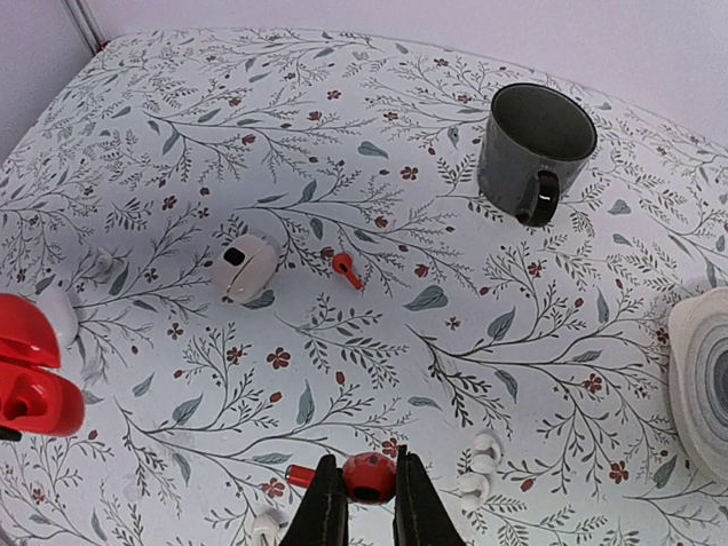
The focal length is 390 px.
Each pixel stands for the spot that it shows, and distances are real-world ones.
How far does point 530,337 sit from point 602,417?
0.09 meters

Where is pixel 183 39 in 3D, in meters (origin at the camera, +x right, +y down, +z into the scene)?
(-0.287, -0.370, 0.498)

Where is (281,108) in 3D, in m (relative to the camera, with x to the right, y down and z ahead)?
(-0.092, -0.183, 0.400)

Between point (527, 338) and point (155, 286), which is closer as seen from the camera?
point (527, 338)

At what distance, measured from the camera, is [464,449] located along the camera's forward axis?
0.810ft

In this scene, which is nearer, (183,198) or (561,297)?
(561,297)

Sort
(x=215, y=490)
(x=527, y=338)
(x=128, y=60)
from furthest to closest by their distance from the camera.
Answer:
(x=128, y=60)
(x=527, y=338)
(x=215, y=490)

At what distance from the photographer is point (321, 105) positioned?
398 millimetres

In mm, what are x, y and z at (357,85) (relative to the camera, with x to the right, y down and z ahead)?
(-7, -215, 412)

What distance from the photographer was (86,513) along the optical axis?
221 mm

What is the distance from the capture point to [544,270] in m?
0.30

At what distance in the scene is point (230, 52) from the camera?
0.47 m

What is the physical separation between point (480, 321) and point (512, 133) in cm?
16.4

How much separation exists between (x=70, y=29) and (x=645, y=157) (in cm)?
95.1

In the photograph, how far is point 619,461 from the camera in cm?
23.1

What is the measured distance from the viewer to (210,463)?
0.806ft

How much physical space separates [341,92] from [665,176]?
0.39 metres

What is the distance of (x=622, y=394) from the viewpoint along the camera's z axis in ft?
0.83

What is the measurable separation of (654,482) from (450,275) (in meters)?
0.25

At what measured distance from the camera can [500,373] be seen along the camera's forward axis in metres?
0.27

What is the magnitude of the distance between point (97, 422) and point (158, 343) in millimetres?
90

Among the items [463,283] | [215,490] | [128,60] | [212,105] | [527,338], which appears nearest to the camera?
[215,490]

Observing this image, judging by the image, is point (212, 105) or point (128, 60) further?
point (128, 60)
